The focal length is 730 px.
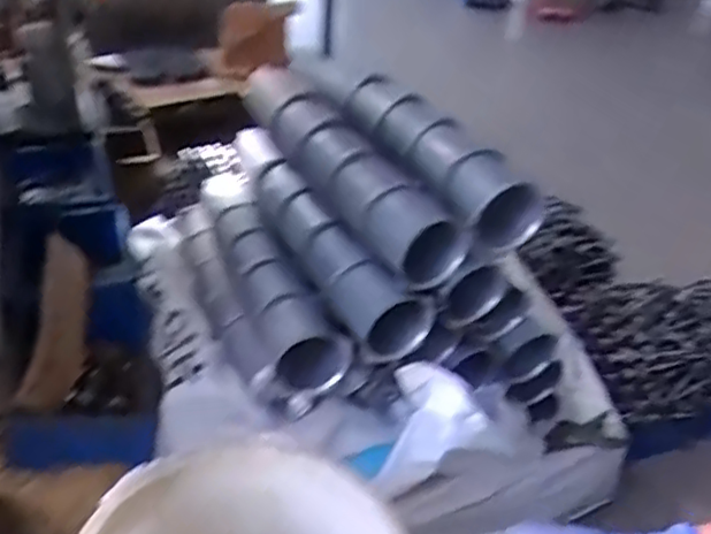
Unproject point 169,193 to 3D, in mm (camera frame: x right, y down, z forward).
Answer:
(-624, -245, 2457)

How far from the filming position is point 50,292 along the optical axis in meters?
1.63

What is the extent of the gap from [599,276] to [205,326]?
119.9 centimetres

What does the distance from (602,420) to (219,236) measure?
976 mm

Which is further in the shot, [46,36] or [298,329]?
[46,36]

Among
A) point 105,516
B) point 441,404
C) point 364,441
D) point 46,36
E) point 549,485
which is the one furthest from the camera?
point 46,36

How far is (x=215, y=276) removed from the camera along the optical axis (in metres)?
1.62

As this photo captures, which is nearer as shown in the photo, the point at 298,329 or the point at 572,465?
the point at 298,329

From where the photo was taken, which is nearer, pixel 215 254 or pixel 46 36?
pixel 215 254

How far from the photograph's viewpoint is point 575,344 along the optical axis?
6.404 feet

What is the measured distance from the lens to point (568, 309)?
2.06 m

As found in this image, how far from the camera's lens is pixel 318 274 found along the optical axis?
1425mm

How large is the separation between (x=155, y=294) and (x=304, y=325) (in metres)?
0.61

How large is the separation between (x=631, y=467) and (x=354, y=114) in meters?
1.24

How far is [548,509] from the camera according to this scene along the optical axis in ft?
5.38

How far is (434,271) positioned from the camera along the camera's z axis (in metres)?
1.26

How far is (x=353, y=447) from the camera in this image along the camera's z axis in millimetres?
1450

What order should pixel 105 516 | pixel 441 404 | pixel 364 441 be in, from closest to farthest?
1. pixel 105 516
2. pixel 441 404
3. pixel 364 441

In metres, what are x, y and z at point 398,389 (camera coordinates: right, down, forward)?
(0.081, 0.231, 1.379)

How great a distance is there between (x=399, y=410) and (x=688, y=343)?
937mm

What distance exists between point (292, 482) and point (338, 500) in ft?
0.25

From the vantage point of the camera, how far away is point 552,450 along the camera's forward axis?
5.166 feet

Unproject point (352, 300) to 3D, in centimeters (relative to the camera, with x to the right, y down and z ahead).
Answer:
(-0.5, 5.9, 127.2)
